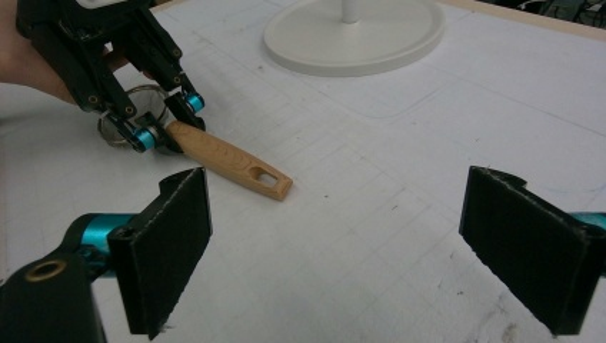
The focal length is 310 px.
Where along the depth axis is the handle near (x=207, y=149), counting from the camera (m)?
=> 0.228 m.
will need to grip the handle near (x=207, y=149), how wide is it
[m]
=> 0.022 m.
